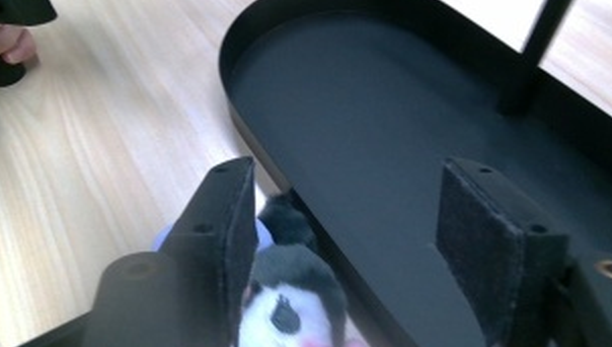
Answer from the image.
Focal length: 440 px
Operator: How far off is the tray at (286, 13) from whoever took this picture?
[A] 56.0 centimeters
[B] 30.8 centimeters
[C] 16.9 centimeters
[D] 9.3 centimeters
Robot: [B] 30.8 centimeters
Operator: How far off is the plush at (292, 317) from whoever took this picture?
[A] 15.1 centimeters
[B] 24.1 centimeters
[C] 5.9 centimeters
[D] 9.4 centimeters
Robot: [A] 15.1 centimeters
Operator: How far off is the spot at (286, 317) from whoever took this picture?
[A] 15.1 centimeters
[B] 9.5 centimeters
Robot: [A] 15.1 centimeters
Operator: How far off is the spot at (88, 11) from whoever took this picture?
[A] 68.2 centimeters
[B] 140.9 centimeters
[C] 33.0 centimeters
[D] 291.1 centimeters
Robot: [C] 33.0 centimeters
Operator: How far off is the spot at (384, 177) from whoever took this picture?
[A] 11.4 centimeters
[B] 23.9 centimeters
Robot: [B] 23.9 centimeters
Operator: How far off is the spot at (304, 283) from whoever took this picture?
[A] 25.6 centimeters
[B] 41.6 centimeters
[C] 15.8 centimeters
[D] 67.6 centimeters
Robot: [C] 15.8 centimeters
